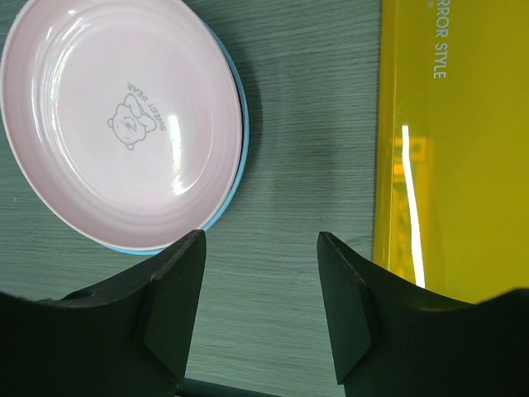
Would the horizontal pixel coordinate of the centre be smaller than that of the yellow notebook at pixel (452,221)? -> yes
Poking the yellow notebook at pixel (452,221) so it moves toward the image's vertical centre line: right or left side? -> right
